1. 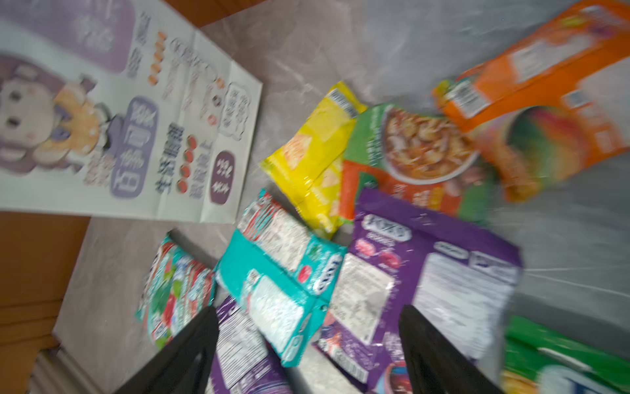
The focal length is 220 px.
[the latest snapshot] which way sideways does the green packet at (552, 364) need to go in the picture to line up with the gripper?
Left.
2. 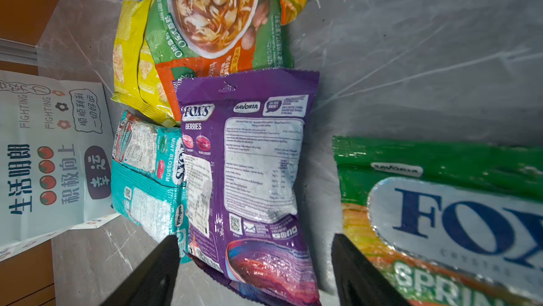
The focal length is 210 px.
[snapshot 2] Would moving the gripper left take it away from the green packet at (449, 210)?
Yes.
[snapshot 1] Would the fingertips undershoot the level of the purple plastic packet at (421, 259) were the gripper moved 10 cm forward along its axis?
No.
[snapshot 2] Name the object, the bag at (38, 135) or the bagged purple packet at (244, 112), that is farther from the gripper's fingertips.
The bag.
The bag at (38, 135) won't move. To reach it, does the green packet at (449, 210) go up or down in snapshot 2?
Up.
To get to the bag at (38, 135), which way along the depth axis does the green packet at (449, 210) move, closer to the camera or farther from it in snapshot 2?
Farther.
